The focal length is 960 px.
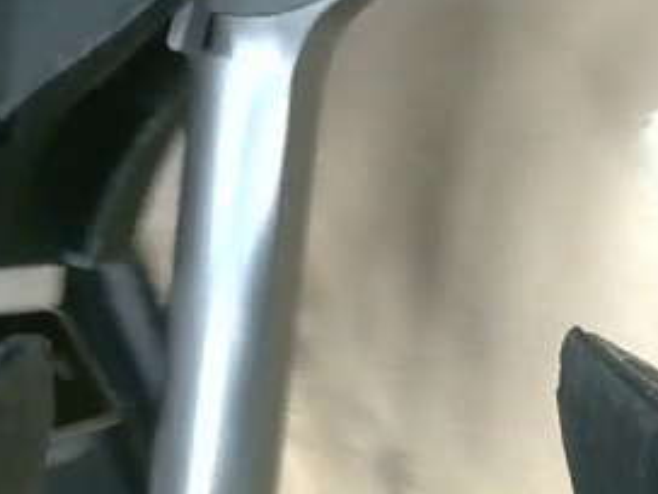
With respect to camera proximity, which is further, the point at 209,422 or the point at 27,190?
the point at 27,190

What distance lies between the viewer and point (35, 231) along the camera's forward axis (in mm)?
256

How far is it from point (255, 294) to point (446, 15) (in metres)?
0.107

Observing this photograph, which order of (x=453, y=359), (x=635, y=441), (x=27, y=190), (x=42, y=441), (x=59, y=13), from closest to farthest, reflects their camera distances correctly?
(x=635, y=441) < (x=42, y=441) < (x=59, y=13) < (x=27, y=190) < (x=453, y=359)

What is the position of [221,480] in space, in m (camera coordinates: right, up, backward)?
(-0.025, -0.054, -0.218)

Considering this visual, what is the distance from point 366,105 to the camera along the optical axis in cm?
29.4

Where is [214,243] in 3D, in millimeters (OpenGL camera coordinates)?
(-26, 1, -214)

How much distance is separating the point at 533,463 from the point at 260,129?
11.7 centimetres

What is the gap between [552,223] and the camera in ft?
0.810

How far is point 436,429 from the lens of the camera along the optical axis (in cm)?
27.6

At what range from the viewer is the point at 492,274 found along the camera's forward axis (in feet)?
0.856

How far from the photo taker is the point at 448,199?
271 mm

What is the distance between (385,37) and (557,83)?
0.063 metres

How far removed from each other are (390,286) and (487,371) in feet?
0.136

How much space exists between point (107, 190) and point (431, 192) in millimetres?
92

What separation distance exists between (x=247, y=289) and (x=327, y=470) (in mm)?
115

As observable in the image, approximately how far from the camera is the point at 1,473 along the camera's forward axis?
12.5 cm

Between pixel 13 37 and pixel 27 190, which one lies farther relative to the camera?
pixel 27 190

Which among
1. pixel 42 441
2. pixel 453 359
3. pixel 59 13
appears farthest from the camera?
pixel 453 359

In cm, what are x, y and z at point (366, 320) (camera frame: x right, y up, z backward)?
(1.1, -2.3, -29.6)

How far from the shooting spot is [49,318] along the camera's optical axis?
0.938 feet

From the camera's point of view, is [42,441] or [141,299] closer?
[42,441]

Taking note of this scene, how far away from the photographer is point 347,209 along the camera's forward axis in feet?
0.988
